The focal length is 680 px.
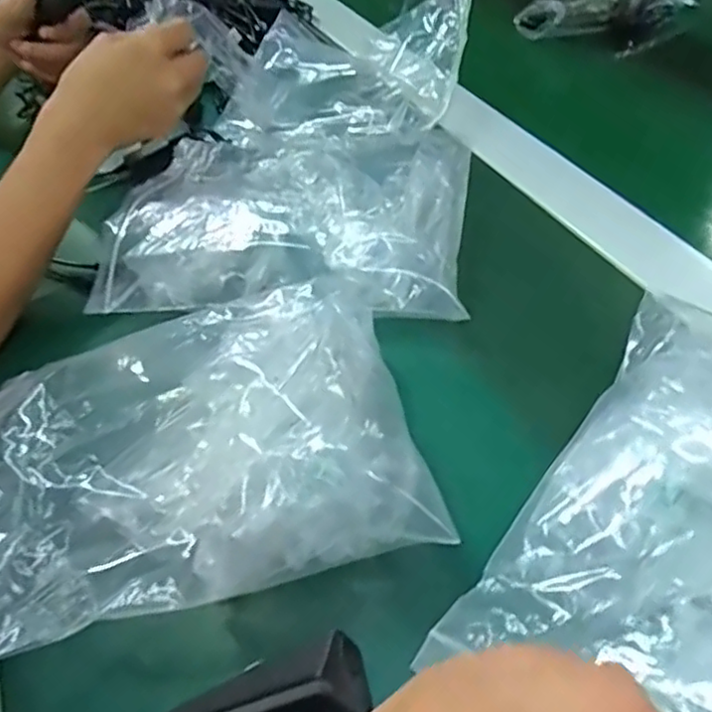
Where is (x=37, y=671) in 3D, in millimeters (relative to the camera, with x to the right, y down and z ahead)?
(-137, 136, 303)

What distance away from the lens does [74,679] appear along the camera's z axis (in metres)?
0.31

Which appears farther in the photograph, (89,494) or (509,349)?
(509,349)

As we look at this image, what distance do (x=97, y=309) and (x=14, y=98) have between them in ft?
1.15

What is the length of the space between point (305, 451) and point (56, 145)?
0.29 meters

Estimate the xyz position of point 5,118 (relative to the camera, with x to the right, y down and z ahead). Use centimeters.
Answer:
(-34.4, -23.3, 67.2)

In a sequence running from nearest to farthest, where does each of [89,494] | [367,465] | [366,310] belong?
[367,465] < [89,494] < [366,310]

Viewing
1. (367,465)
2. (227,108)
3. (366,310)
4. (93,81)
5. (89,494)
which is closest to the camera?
(367,465)

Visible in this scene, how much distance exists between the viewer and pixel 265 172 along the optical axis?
0.51 m

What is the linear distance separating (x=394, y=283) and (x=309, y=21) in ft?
1.58

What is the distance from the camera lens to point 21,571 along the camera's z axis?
1.145 ft

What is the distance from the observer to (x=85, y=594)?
1.047 feet

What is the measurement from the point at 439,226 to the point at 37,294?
0.29 meters

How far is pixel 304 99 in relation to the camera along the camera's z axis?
1.992 feet

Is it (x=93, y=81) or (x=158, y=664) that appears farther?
(x=93, y=81)

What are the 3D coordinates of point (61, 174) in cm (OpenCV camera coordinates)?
(-19.6, -12.1, 45.5)

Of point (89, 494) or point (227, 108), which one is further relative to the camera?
point (227, 108)

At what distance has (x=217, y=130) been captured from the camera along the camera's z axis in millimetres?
608

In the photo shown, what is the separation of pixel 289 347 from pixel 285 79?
32.3cm

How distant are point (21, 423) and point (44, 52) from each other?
38.3cm

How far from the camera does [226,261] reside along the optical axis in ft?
1.48

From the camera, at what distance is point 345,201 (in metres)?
0.50

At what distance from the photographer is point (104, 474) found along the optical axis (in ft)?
1.08
